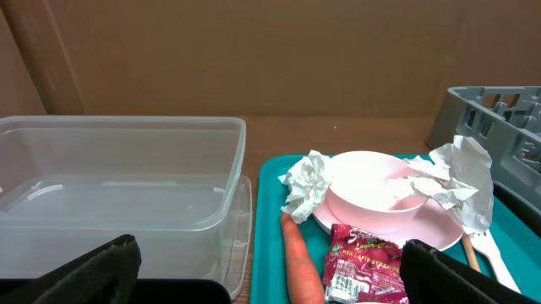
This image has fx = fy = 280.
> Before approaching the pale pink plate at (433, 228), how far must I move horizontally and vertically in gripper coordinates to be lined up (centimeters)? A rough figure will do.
You'd move 18 centimeters right and 14 centimeters down.
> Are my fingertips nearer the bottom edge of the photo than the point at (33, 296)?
No.
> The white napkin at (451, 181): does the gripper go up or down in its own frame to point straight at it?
The gripper should go down.
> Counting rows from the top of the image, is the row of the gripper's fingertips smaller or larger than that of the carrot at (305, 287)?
The row number is smaller for the gripper's fingertips.
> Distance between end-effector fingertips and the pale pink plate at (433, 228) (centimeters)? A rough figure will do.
My estimate: 29 centimeters.
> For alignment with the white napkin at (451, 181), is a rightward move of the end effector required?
yes
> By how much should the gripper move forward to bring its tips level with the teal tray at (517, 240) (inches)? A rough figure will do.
6 inches in the pointing direction.
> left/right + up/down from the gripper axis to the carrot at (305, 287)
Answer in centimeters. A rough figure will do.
It's 3 centimeters right and 13 centimeters down in the gripper's frame.
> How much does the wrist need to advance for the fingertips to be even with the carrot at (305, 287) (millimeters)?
Looks like 83 millimeters.
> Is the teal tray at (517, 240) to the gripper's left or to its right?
The teal tray at (517, 240)? right.
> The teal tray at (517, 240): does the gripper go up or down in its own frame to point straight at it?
The gripper should go down.
